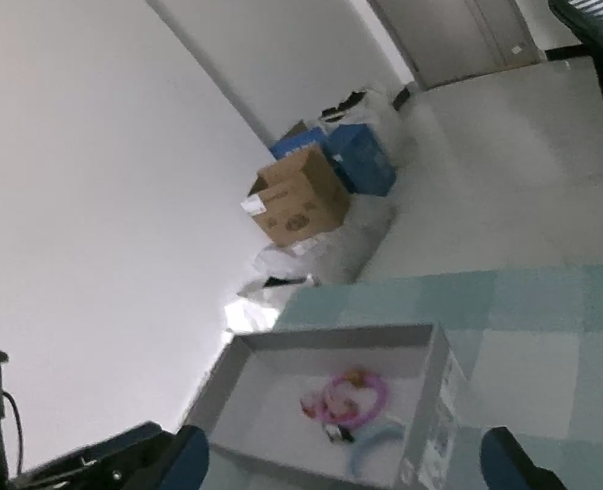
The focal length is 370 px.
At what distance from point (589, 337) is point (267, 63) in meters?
1.543

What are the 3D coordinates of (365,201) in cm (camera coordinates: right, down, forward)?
(20.6, -14.7, 121.8)

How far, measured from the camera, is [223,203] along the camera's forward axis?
119.4 cm

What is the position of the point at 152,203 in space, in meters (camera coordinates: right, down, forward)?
(-0.432, -0.137, 1.030)

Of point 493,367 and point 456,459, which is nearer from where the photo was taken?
point 456,459

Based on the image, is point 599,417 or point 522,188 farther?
point 522,188

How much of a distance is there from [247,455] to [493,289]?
0.688 ft

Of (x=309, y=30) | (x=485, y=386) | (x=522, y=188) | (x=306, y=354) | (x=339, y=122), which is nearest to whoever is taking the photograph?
(x=485, y=386)

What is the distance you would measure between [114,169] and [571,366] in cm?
108.7

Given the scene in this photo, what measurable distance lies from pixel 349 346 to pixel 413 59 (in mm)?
2397

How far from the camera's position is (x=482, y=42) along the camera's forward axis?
1.820 m

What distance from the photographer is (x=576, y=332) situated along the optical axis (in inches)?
7.20

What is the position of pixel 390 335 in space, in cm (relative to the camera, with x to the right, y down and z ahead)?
(5.3, 5.3, 21.2)

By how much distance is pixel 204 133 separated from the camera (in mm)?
1171

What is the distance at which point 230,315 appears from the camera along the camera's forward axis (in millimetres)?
1117

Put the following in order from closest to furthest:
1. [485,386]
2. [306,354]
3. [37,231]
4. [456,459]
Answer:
[456,459], [485,386], [306,354], [37,231]

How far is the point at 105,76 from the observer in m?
0.940

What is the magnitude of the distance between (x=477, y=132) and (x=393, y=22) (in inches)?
45.22

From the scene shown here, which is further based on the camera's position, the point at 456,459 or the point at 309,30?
the point at 309,30

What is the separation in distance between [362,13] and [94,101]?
1779mm

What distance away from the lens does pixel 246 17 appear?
138.1cm

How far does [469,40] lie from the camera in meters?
1.855

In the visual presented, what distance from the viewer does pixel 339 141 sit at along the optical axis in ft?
4.168
